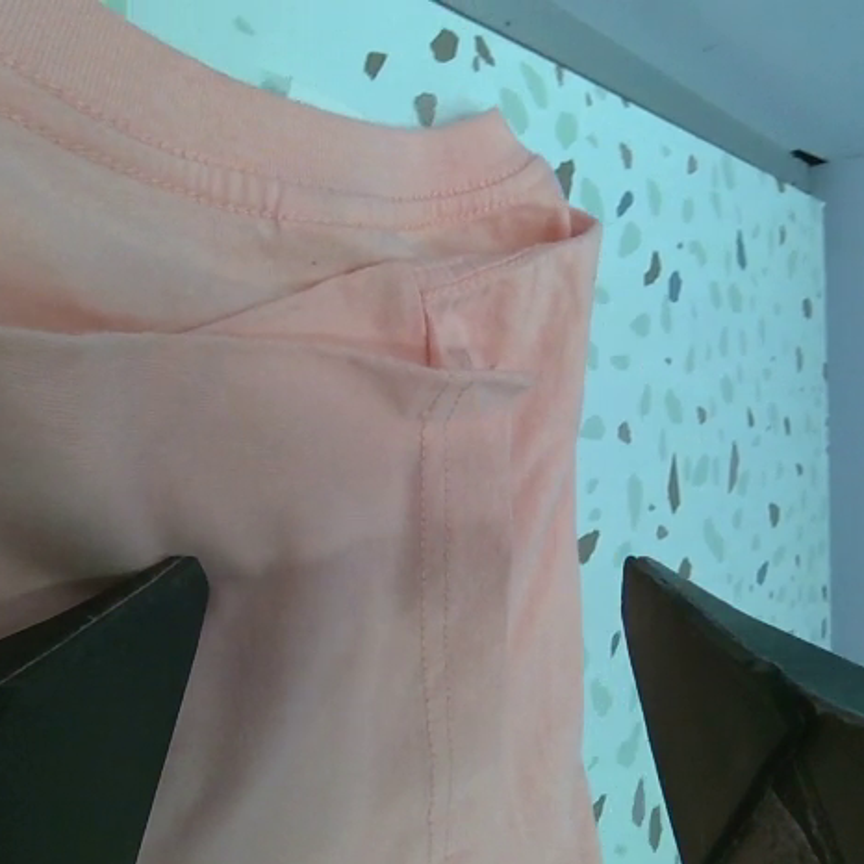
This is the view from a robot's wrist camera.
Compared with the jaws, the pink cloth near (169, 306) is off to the left.
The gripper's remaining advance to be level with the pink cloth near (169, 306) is 0.033 m.
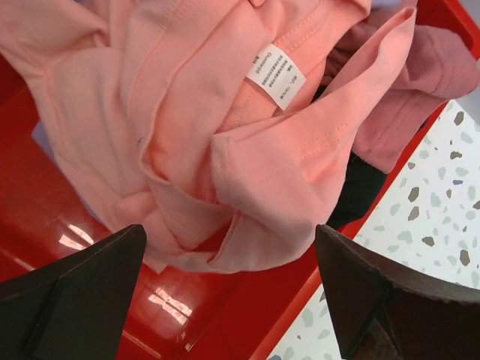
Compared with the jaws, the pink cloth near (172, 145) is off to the left.
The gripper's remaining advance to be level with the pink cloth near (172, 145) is 0.041 m.
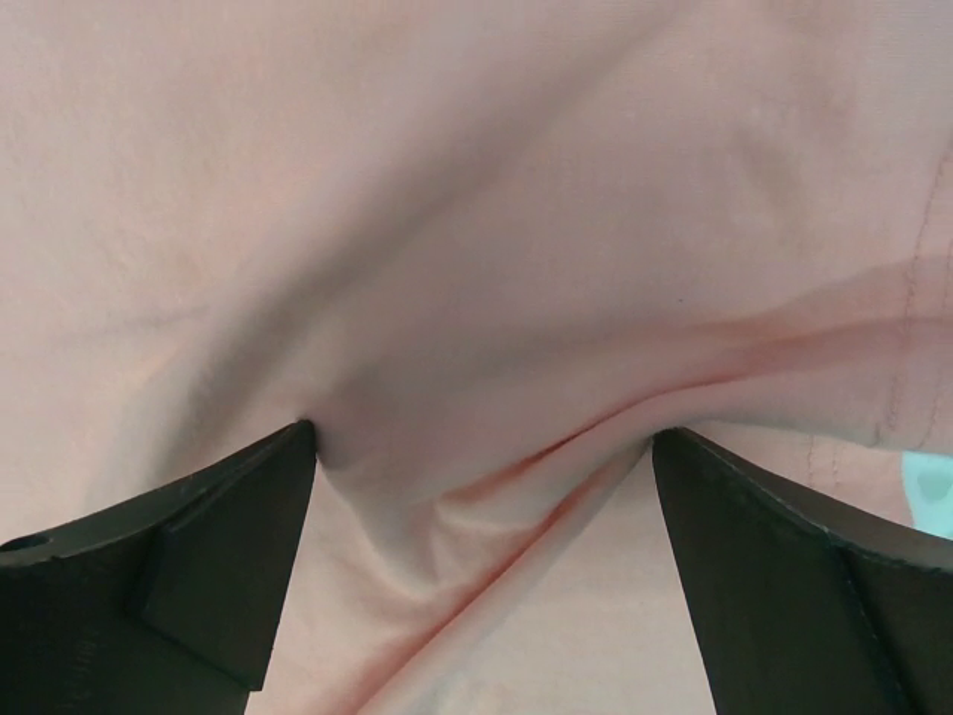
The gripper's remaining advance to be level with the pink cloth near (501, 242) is 0.023 m.
